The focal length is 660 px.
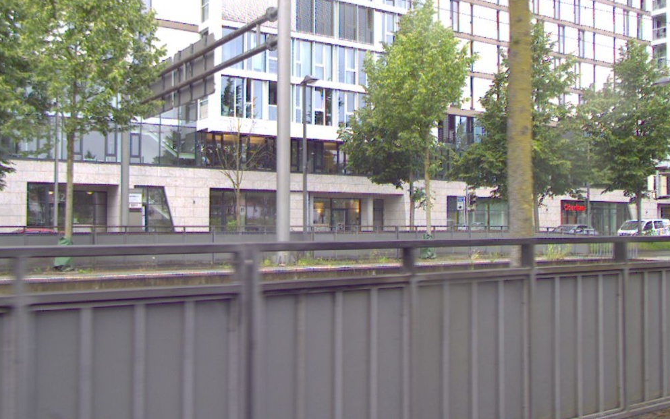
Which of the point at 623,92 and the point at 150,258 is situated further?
the point at 623,92

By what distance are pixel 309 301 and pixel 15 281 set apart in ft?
15.6

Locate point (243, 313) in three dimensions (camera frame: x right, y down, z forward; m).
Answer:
(-1.28, 1.38, 9.13)

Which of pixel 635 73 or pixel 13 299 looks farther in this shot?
pixel 635 73

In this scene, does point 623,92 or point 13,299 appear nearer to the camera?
point 13,299

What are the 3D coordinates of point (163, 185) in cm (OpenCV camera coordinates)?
(-1065, -142, 4008)

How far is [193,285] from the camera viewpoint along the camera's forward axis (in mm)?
12031

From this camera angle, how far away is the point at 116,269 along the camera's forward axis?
12.0 metres

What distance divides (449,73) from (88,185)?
2846 centimetres

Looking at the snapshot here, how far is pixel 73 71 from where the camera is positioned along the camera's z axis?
12.4m

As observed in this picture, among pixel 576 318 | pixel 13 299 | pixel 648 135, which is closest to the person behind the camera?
pixel 576 318

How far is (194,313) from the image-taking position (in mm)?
8754

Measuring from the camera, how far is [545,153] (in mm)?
36990

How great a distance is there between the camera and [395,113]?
61.7 ft

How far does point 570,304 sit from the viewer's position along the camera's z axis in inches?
127

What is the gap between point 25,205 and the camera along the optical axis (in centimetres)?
3841

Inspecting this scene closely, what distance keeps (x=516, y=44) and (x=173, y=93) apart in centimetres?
1906

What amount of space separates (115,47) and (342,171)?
34.7m

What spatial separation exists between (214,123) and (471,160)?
1547 cm

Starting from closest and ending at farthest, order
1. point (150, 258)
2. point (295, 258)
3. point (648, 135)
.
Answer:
point (150, 258)
point (295, 258)
point (648, 135)

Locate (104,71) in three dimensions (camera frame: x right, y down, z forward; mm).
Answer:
(-4410, -2532, 12267)

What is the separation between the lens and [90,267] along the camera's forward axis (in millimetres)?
12626

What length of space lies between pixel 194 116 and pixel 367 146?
1358 cm
